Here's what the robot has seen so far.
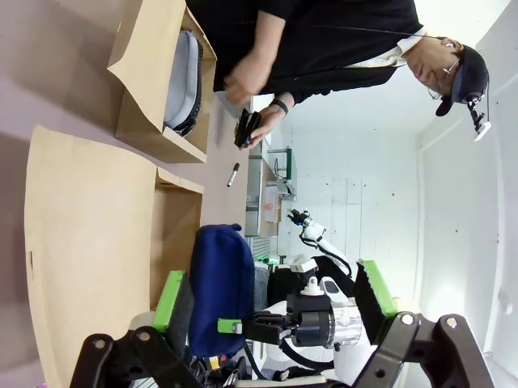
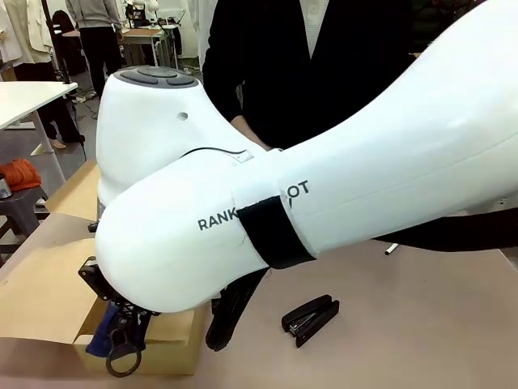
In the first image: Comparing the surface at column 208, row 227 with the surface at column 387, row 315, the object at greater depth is the surface at column 208, row 227.
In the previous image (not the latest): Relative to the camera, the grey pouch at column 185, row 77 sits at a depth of 18 in.
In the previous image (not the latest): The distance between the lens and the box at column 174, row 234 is 22 in.
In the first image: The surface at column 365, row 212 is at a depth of 131 in.
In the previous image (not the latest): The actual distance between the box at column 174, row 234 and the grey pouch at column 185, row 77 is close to 12 in.
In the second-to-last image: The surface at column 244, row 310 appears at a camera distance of 18 in.
